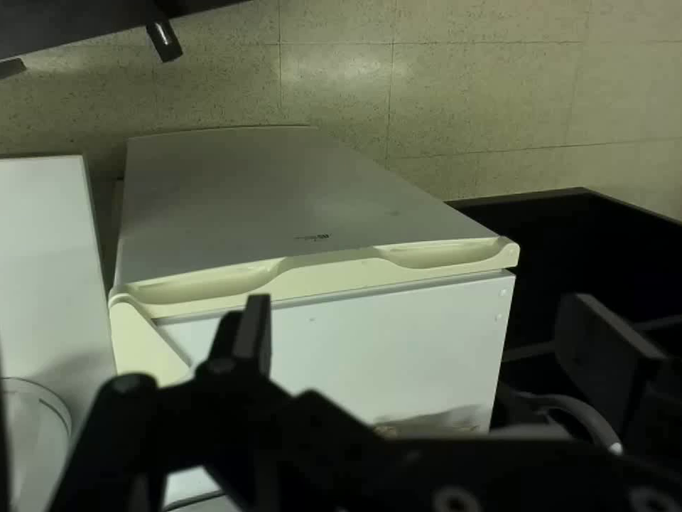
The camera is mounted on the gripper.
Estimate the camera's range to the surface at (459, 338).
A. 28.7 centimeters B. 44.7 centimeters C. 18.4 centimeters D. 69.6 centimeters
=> D
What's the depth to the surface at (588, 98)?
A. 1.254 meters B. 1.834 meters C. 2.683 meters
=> B
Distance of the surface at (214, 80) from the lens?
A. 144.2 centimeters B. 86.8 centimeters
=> A
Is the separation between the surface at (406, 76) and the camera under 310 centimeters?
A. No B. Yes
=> B
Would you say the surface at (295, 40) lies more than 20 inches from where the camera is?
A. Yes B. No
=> A
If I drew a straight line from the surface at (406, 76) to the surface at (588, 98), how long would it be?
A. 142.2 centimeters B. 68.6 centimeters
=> B
